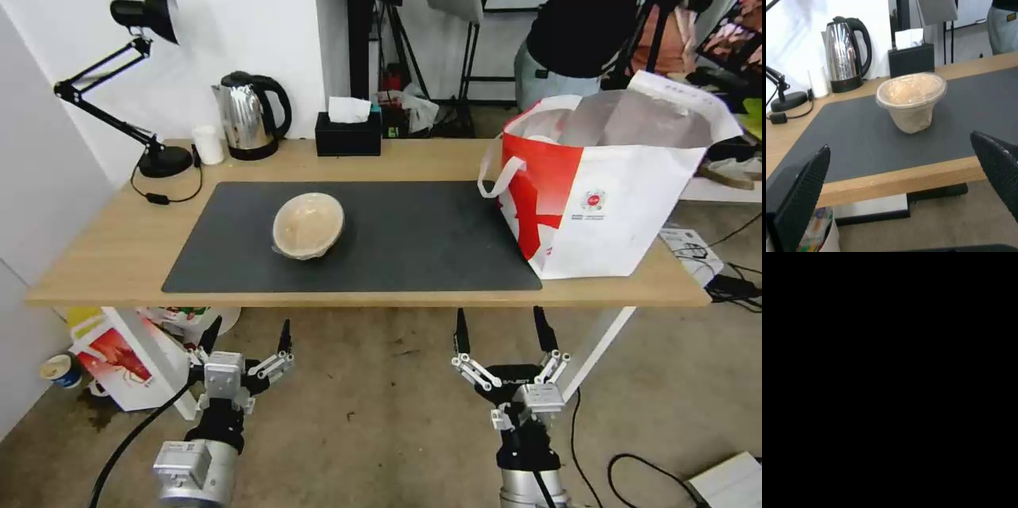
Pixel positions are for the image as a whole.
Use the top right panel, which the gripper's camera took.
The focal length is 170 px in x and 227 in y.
How far back from the lens is pixel [827, 135]?
1. 29.2 cm 2. 43.1 cm
2.

What is the distance between pixel [771, 18] and pixel [840, 165], measured point to point?
1. 144.0 cm 2. 83.9 cm 3. 48.8 cm
2.

Camera distance of pixel [881, 53]?
1. 41.5 cm 2. 88.6 cm
2.

